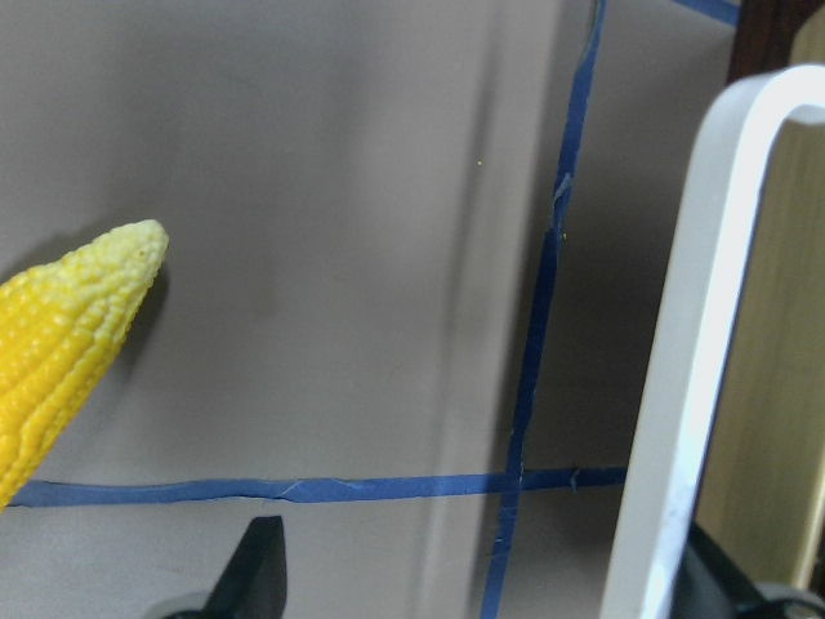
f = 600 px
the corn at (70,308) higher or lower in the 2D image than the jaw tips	Higher.
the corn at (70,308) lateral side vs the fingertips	Left.
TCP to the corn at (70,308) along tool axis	0.03 m.
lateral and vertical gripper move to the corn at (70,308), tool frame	Left by 0.12 m, up by 0.06 m.
